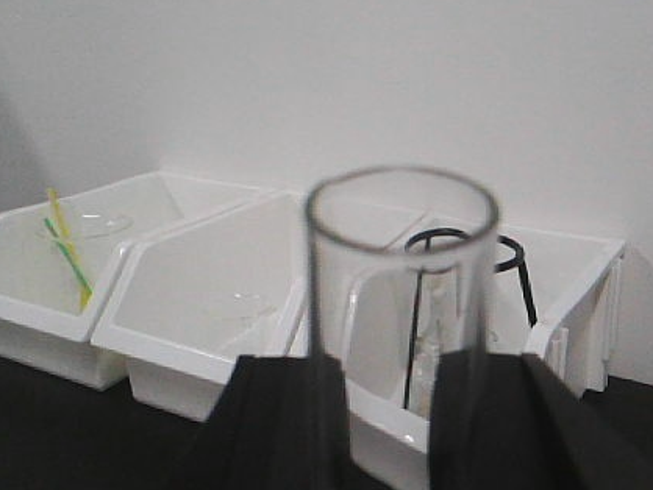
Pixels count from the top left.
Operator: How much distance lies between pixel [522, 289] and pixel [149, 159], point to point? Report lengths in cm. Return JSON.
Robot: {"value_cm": 45.9}
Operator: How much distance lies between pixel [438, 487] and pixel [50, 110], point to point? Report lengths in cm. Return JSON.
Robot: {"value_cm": 86.2}
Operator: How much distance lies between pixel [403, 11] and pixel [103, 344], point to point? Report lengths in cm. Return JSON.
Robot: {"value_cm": 34.3}
